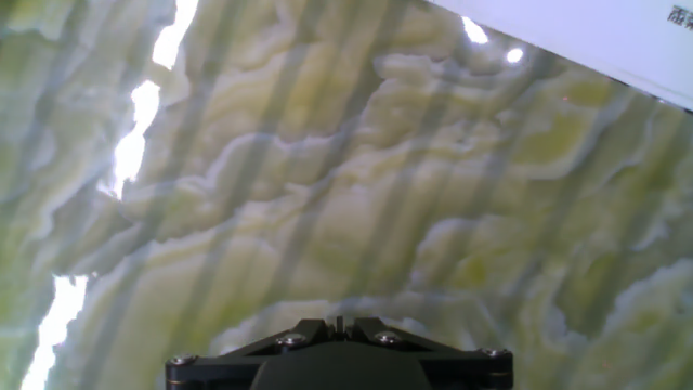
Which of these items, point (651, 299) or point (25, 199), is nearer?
point (651, 299)

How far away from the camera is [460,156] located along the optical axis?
0.257 metres

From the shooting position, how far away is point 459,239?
0.260 meters

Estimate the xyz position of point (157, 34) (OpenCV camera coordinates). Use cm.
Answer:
(-10.3, -8.4, 26.3)

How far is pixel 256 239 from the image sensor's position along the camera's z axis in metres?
0.269

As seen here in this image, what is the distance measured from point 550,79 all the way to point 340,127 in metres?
0.110

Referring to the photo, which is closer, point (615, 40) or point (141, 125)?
point (615, 40)

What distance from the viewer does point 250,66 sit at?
26.1 cm

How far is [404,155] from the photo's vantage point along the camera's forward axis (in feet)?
0.850

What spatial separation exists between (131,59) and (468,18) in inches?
7.07

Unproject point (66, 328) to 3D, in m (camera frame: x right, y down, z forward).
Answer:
(-0.162, 0.079, 0.282)

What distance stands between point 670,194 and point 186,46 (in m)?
0.263

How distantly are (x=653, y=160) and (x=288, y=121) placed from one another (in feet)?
0.619

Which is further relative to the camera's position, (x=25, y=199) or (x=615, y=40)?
(x=25, y=199)

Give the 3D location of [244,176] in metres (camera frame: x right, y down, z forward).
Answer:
(-0.058, -0.008, 0.267)

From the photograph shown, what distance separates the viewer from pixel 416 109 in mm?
256

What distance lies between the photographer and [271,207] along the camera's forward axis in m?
0.267

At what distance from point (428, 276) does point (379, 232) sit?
0.035 meters

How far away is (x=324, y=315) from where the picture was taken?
0.270 meters

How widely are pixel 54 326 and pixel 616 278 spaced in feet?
1.021

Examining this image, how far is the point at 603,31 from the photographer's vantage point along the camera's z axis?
0.246 m
